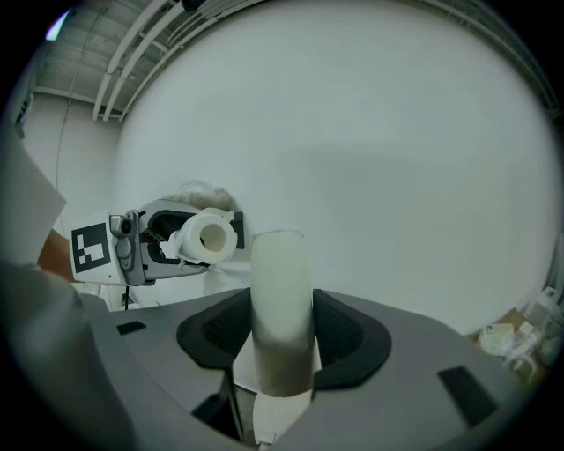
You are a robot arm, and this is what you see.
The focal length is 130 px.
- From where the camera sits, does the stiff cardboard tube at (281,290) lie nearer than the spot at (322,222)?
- Yes
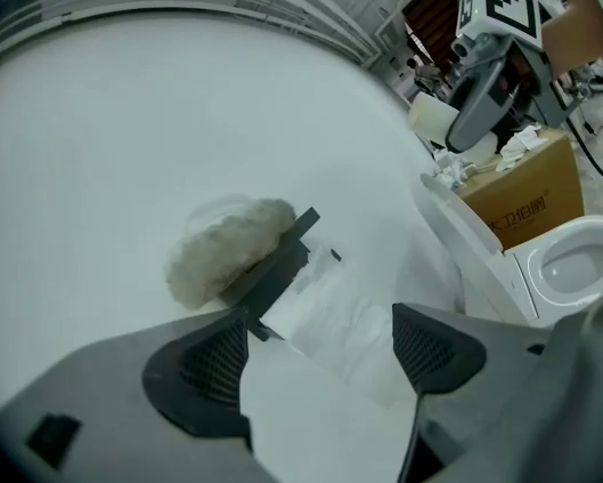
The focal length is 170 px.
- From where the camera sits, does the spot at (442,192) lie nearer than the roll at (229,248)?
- No
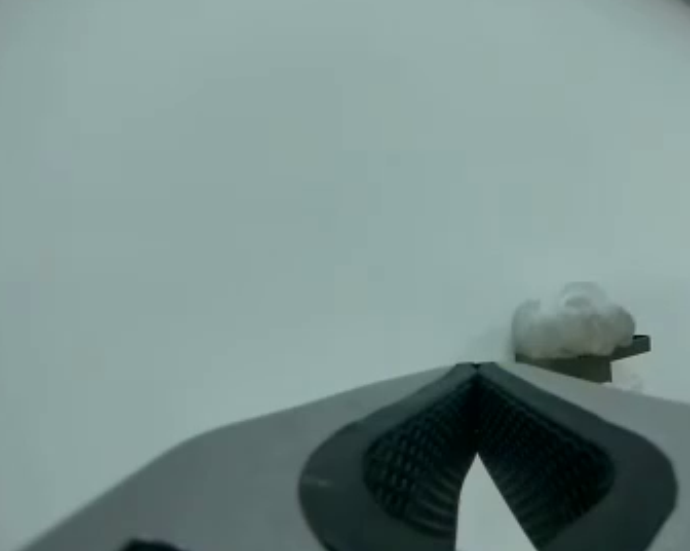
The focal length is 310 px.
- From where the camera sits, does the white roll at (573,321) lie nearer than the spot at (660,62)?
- Yes
